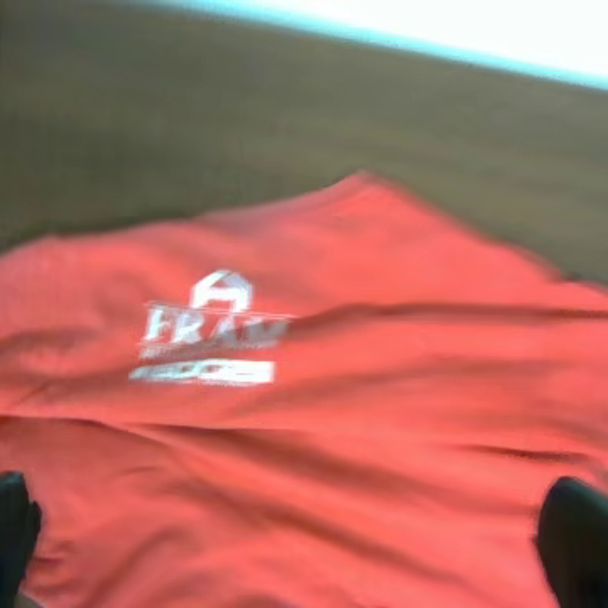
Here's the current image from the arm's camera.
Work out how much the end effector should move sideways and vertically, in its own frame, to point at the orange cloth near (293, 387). You'd move 0.3cm to the right and 14.2cm down.
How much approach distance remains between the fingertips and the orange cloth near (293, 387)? I'd say 25.3cm.
